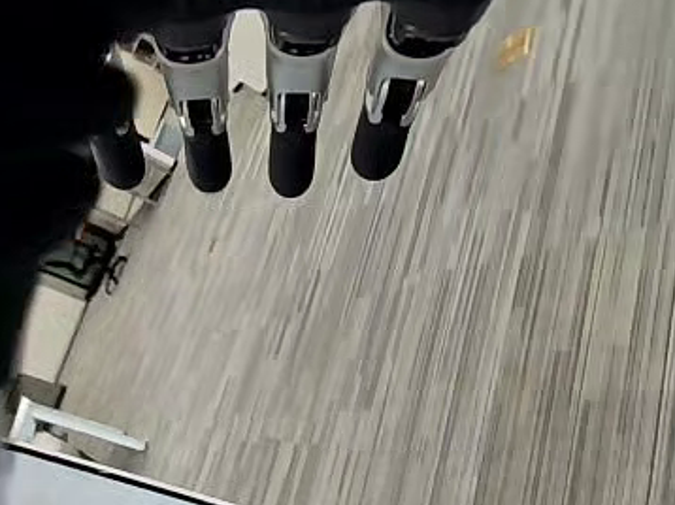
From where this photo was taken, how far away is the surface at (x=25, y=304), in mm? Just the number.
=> 65
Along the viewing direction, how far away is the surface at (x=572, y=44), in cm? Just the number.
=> 149.0
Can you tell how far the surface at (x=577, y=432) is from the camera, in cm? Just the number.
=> 99.5
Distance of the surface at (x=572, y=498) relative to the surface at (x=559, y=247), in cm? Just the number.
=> 47.6
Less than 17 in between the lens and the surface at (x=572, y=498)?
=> Nope
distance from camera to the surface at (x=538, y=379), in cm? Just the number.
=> 110.7
